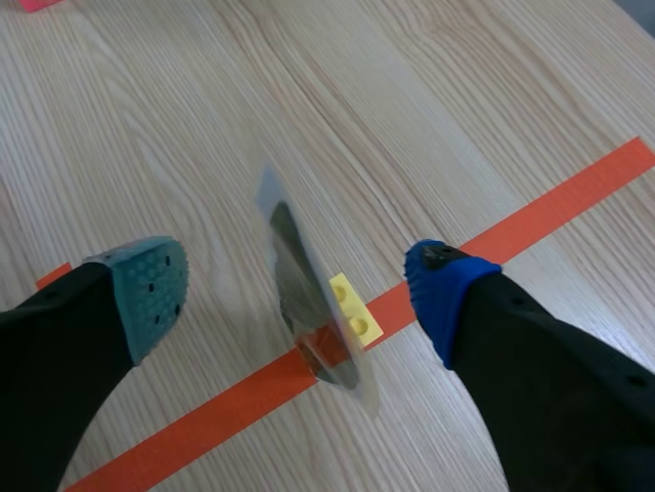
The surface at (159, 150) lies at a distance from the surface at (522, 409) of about 22.9cm.
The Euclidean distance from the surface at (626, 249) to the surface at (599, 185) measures 4.0cm.
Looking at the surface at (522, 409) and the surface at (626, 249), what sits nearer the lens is the surface at (522, 409).
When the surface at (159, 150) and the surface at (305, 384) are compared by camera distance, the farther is the surface at (159, 150).
